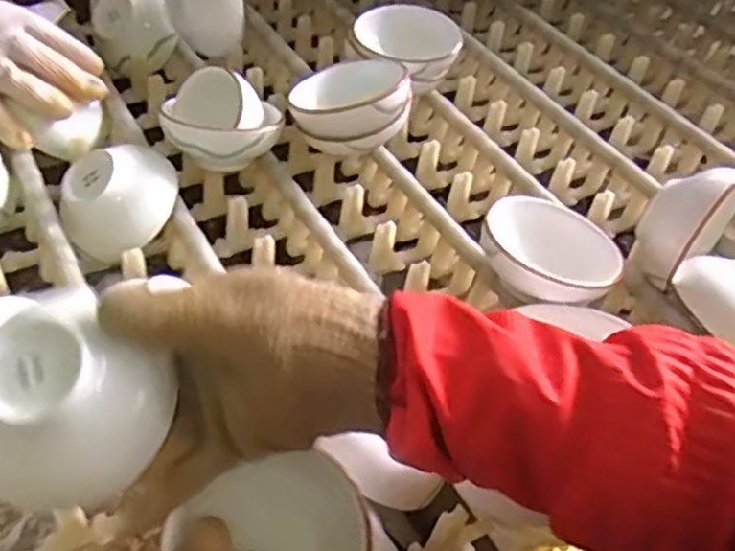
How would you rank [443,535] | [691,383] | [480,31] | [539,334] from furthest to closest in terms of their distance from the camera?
[480,31]
[443,535]
[539,334]
[691,383]

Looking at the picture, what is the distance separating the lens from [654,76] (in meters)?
0.89

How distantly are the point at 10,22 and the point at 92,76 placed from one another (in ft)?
0.27

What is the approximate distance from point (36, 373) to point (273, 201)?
37.6 cm

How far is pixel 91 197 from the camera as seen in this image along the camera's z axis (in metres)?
0.61

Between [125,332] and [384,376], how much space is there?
0.12 m

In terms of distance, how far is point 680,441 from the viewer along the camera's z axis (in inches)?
12.34

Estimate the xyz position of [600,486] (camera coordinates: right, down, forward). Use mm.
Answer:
(98, 89, 321)

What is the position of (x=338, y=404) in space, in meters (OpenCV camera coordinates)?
(-0.014, 0.061, 0.349)

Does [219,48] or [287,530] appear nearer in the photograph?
[287,530]

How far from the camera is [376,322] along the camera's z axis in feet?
1.13

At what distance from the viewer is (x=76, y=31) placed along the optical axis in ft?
2.75

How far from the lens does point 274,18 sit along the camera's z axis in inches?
37.12

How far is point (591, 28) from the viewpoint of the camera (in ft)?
3.13

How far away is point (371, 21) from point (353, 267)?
289 mm

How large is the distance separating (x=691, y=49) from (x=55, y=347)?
35.31 inches

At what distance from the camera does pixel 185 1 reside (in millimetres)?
709

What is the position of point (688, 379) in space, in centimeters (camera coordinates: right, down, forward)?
(13.6, 4.4, 32.5)

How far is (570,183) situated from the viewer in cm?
74.3

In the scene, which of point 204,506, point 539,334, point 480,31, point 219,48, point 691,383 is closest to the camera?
point 691,383

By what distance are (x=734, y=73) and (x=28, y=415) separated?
0.92m

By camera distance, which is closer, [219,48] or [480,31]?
[219,48]

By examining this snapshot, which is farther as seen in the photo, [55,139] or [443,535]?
[55,139]
